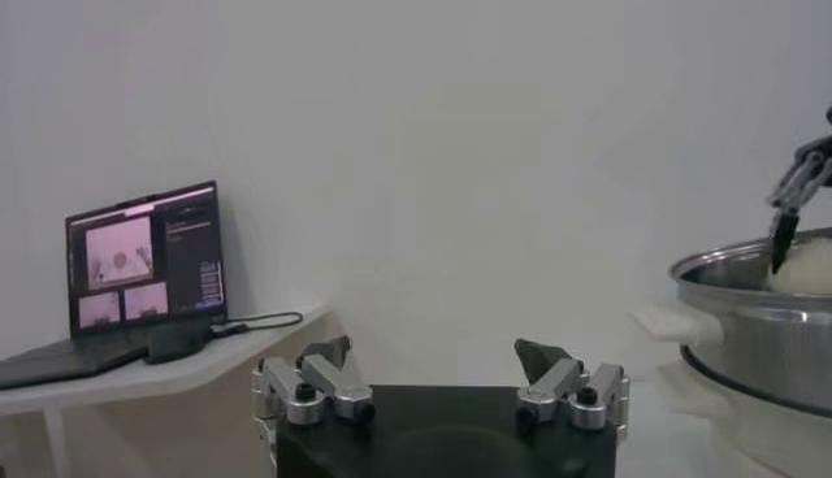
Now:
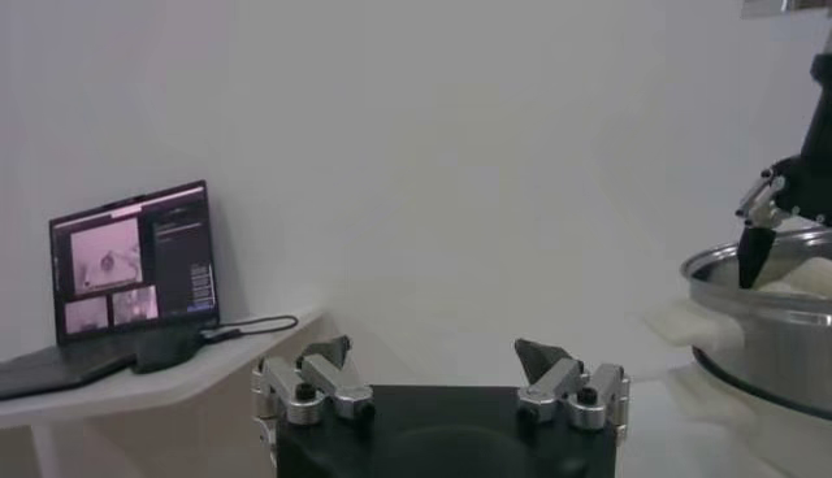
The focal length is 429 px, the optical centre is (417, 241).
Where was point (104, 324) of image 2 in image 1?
[116, 318]
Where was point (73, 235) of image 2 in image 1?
[88, 232]
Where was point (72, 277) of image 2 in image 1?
[86, 273]
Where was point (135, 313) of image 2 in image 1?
[146, 308]
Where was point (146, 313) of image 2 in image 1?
[156, 308]
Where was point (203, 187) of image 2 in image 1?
[213, 187]
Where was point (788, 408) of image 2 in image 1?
[764, 401]
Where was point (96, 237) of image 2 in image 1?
[110, 234]
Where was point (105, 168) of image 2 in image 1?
[120, 167]
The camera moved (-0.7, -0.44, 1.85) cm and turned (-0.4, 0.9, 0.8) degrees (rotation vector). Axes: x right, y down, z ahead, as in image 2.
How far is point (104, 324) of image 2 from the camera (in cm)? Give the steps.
Same point in image 1: (116, 318)
Lens distortion: small
Corrected for the turn = (116, 318) rotated by (0.4, -0.9, -0.8) degrees = (107, 320)
Disparity in y = 320 − 324 = -4 px, too small to triangulate
Depth ≈ 81.7 cm
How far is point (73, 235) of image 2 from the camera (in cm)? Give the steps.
Same point in image 1: (88, 232)
Lens distortion: small
Corrected for the turn = (88, 232) rotated by (0.4, -0.9, -0.8) degrees = (77, 234)
Disparity in x = 77 − 73 = 4 px, too small to triangulate
Depth ≈ 84.9 cm
